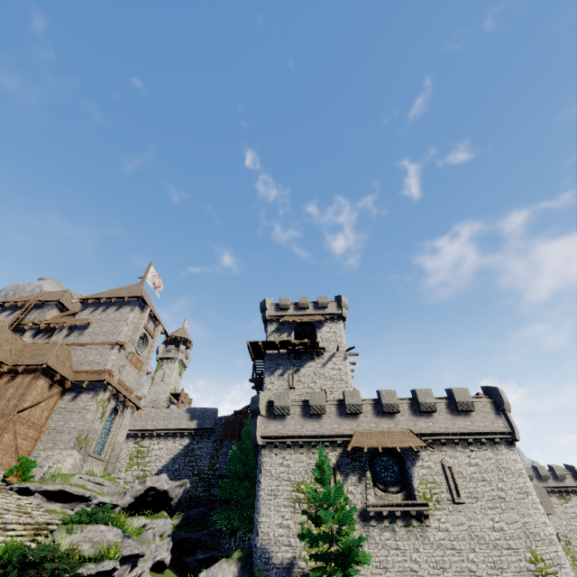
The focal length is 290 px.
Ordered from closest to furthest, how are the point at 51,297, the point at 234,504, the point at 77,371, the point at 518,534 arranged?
the point at 518,534, the point at 77,371, the point at 234,504, the point at 51,297

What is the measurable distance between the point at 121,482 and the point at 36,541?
27.7 m

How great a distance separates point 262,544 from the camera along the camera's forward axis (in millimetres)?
19141

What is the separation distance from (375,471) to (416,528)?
400 cm

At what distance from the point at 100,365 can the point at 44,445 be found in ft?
21.1

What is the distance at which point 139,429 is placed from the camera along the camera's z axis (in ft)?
121

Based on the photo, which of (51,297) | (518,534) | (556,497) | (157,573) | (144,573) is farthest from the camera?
(556,497)

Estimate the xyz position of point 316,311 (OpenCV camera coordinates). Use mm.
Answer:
(3731, 3021, 37906)

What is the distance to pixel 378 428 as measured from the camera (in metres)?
23.1

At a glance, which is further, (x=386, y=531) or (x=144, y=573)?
(x=386, y=531)

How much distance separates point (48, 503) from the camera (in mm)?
17766

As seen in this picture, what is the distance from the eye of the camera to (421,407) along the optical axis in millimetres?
23594

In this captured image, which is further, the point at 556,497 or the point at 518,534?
the point at 556,497

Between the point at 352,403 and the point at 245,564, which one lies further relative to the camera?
the point at 352,403

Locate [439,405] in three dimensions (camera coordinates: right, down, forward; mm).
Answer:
(12571, 9719, 24016)

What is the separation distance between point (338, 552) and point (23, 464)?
1989 centimetres

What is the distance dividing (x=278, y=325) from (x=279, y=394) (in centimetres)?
1317

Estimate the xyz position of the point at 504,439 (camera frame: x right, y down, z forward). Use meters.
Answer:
(16.77, 11.73, 22.41)

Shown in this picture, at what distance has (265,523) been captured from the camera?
19.9m

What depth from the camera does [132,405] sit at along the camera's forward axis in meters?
27.6

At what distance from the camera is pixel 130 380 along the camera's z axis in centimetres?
2775

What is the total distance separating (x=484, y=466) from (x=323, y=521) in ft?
44.8

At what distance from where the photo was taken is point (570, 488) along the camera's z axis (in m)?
45.4
